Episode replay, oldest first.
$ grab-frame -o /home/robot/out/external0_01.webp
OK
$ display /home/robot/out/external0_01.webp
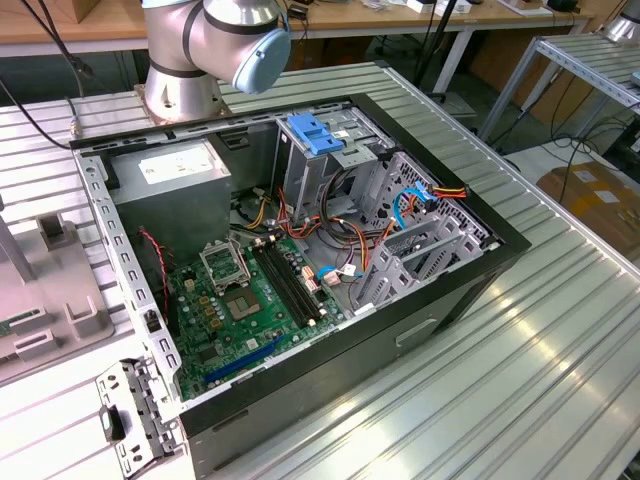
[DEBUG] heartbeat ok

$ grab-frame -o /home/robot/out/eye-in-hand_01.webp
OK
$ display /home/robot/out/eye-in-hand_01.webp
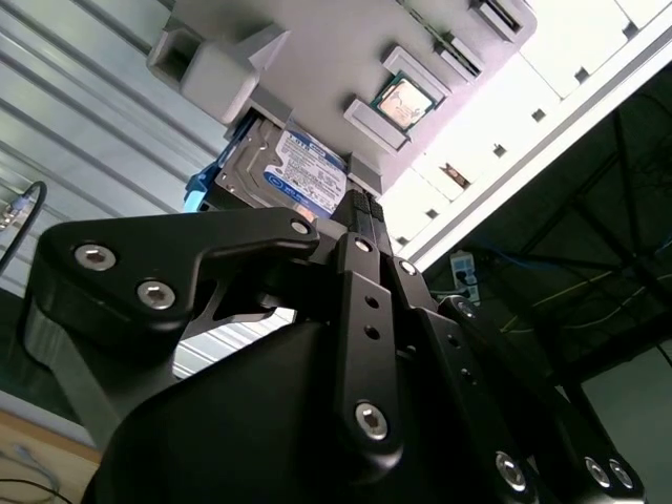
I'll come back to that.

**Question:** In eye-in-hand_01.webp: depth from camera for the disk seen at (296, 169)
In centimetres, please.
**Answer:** around 28.0 cm

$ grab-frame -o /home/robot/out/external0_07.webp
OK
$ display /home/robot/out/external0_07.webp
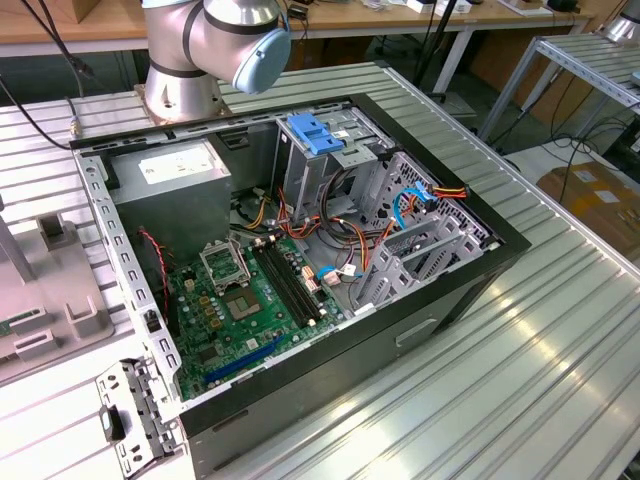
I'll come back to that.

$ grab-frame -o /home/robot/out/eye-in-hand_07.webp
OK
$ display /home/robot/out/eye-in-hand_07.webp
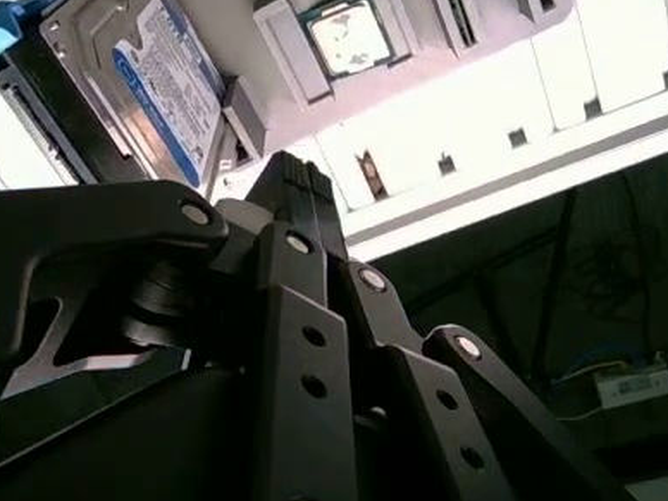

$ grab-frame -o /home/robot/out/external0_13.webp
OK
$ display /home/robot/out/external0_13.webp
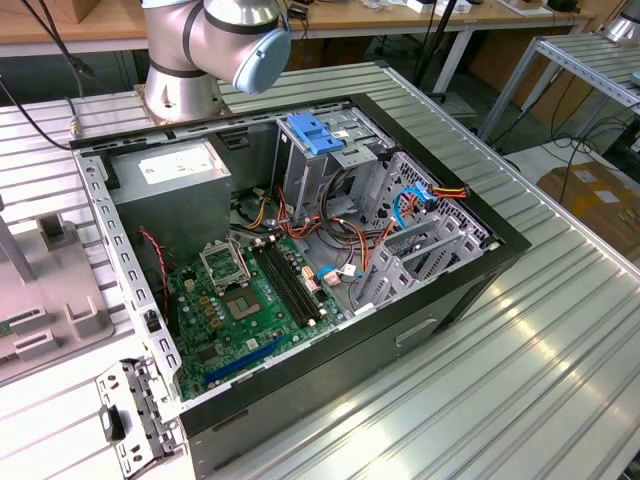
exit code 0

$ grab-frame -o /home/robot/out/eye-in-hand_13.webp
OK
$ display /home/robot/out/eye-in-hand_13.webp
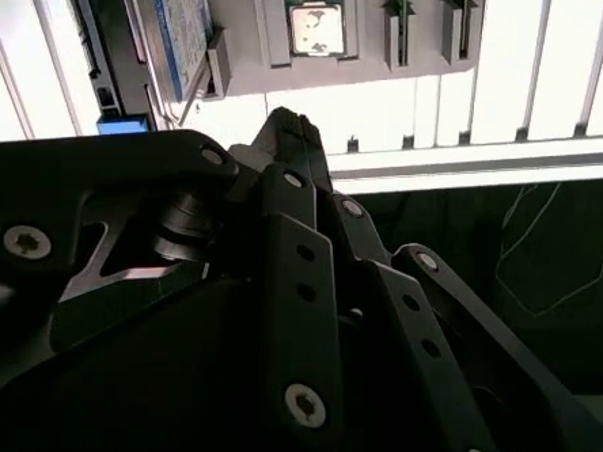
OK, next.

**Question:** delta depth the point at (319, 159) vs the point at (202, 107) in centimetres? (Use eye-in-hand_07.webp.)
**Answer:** around 9.1 cm

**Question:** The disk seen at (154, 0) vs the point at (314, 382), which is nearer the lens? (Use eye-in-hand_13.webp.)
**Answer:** the point at (314, 382)

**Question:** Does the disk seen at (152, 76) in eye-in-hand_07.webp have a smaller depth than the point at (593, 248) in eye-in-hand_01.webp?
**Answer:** yes

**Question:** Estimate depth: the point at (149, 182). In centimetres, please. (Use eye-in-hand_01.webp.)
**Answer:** around 38.6 cm

